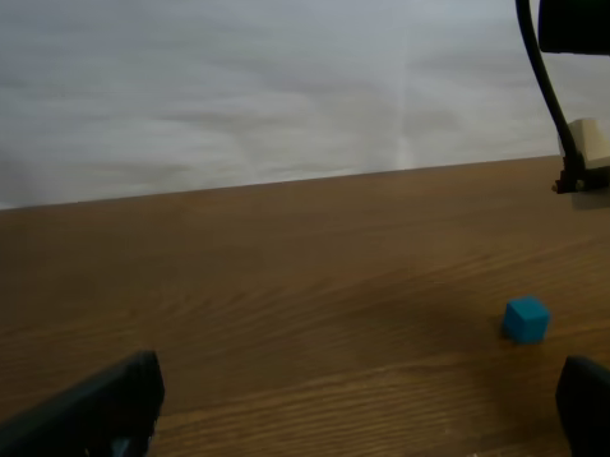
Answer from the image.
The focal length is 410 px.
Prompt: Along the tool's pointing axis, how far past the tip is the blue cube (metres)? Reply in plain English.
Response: Ignoring sideways offset, the blue cube is ahead of the fingertips along the approach axis by 0.205 metres.

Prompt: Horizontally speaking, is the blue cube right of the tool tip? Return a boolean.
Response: true

